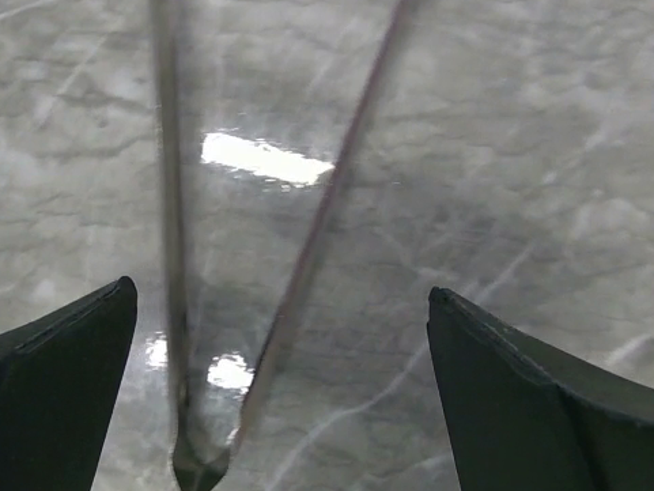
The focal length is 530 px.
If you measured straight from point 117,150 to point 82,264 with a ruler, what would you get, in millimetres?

43 millimetres.

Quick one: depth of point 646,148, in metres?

0.18 metres.

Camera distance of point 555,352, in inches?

4 inches.

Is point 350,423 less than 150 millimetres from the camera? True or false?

False.

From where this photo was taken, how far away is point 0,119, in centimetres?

18 centimetres.

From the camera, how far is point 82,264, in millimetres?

185 millimetres.

